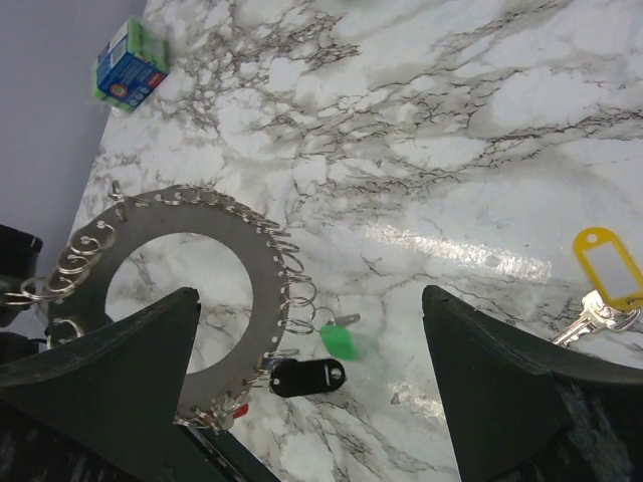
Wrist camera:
**If the gripper ignored the item closer to the image's bottom edge, which of the black tag @ 293,379 or the yellow-tagged key @ 613,271 would it pick?**
The yellow-tagged key.

**If a spotlight sweeping sideways lit the black tag @ 293,379 first and then the yellow-tagged key @ 613,271, which way was it moving, right or left?**
Right.

**After turning this image a quarter turn counterclockwise, is the yellow-tagged key @ 613,271 below or above the black tag @ 293,379?**
Above.

